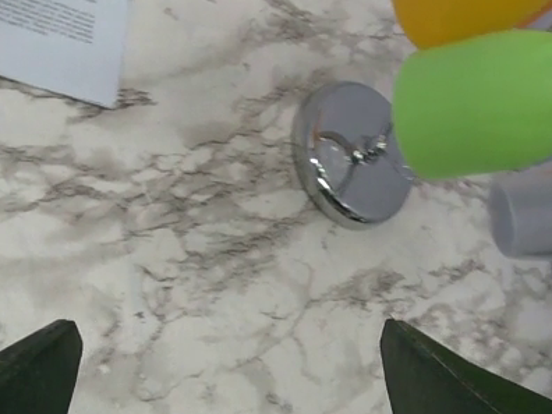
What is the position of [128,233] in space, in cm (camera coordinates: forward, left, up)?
(40.9, 11.1, -2.0)

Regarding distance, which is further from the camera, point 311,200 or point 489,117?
point 311,200

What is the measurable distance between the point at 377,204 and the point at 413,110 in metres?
0.228

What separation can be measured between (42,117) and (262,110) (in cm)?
19.6

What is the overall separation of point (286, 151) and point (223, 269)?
132mm

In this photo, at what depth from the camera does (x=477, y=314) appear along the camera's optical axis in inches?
25.00

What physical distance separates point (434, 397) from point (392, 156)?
18.01 inches

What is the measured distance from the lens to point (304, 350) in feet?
1.581

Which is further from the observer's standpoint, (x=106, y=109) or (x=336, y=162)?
(x=336, y=162)

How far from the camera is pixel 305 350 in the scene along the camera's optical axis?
1.581 ft

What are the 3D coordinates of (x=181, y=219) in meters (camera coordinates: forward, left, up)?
(0.437, 0.076, -0.010)

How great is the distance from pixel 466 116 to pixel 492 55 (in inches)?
1.32

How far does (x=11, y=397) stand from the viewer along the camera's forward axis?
102 millimetres

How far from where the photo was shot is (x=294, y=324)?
1.580 feet

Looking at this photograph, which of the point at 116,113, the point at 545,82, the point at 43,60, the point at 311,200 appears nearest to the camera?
the point at 545,82

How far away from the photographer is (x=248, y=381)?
0.442 m

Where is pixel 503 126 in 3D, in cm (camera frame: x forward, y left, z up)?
(29.7, -12.0, 4.2)

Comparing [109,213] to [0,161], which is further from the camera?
[109,213]

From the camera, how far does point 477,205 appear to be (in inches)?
26.53

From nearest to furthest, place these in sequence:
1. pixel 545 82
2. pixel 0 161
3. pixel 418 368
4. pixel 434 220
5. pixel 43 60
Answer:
pixel 418 368
pixel 545 82
pixel 0 161
pixel 43 60
pixel 434 220

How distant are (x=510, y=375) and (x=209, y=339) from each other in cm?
41.6

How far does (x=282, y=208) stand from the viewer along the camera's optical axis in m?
0.499

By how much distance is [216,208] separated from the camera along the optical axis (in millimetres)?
459
